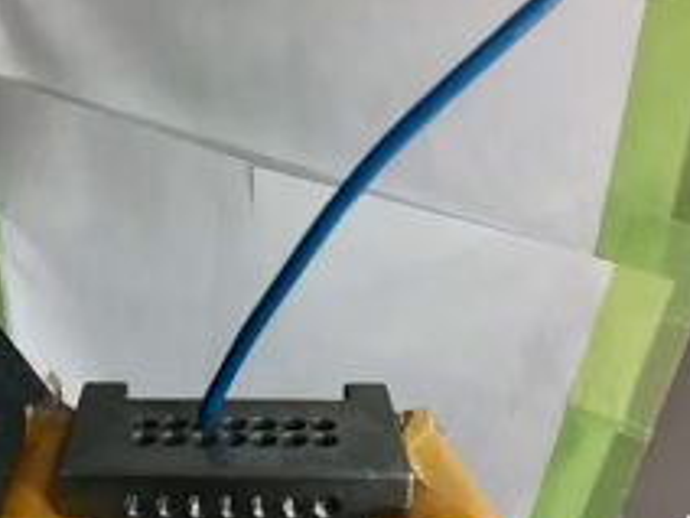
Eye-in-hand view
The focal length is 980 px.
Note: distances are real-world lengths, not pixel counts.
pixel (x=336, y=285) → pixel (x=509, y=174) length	12 cm
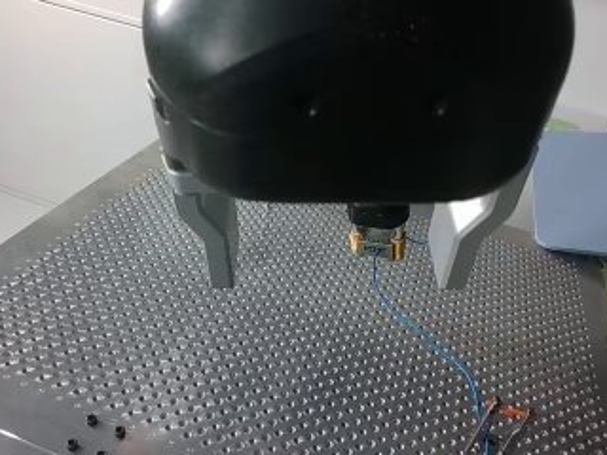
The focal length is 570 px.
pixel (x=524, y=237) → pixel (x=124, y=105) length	122 cm
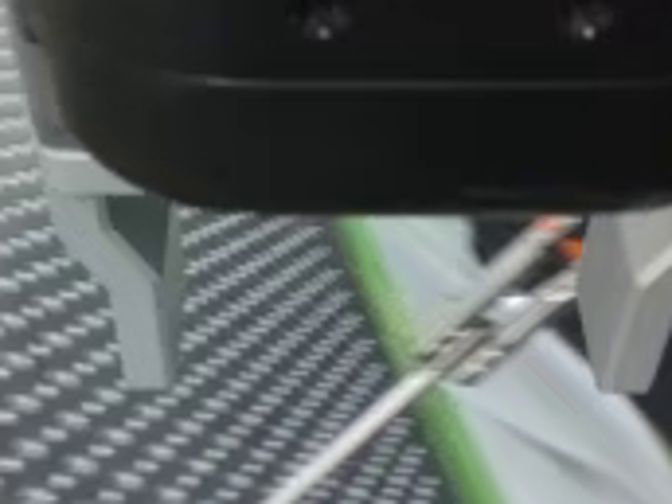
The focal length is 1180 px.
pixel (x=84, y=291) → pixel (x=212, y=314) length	8 cm
